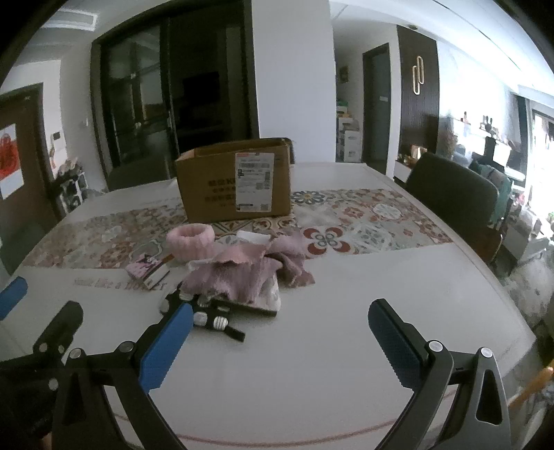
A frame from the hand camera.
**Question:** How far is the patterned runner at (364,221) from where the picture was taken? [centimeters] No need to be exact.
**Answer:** About 43 centimeters.

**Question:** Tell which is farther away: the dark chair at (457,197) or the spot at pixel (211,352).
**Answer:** I'd go with the dark chair at (457,197).

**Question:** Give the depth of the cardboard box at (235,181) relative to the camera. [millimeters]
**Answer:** Approximately 408 millimeters.

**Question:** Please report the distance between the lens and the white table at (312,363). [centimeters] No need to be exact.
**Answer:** Depth: 20 centimeters.

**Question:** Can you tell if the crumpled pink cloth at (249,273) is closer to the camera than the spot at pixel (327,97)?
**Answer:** Yes

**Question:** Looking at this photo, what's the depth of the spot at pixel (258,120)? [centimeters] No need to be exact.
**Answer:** Around 141 centimeters.

